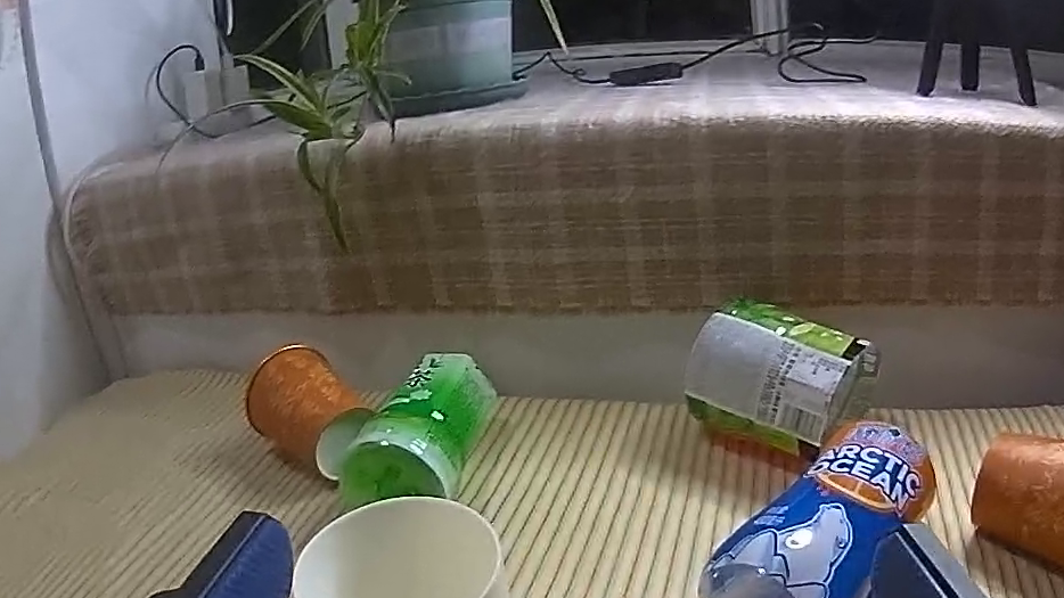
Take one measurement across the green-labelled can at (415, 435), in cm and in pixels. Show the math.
Actual size: about 5.8 cm
Edges: (372, 416), (466, 459)
Size in pixels = sqrt((466 - 372)^2 + (459 - 416)^2) = 103 px
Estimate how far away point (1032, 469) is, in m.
0.28
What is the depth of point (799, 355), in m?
0.37
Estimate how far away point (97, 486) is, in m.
0.42
